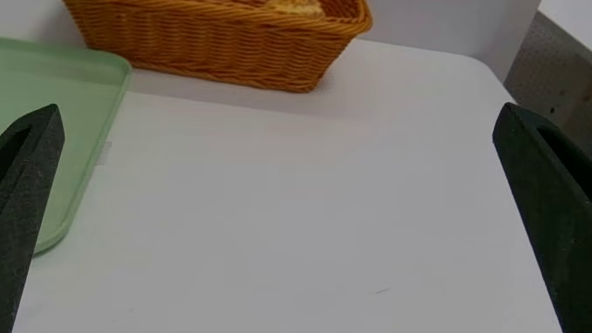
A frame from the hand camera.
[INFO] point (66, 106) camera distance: 0.45 metres.
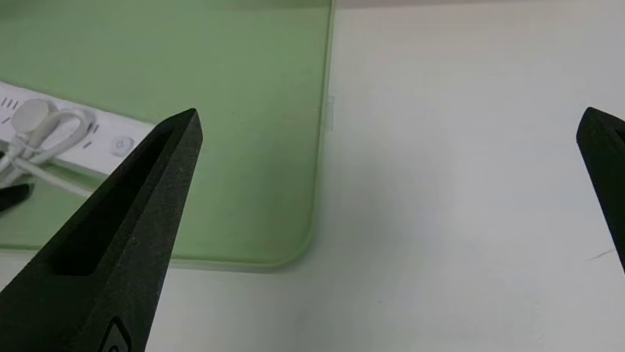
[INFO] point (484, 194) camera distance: 0.35 metres.
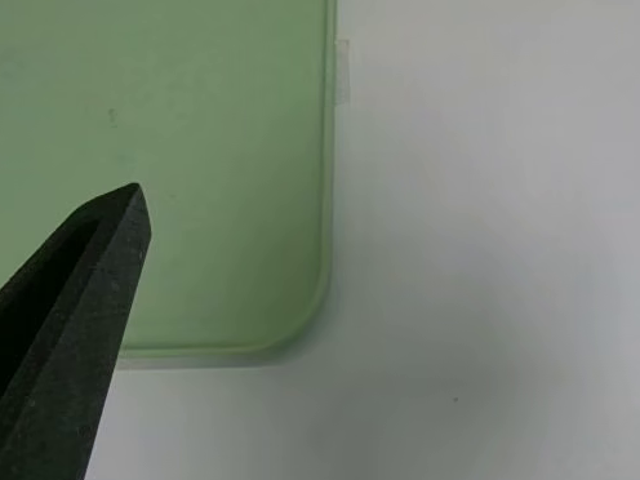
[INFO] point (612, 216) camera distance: 0.32 metres.
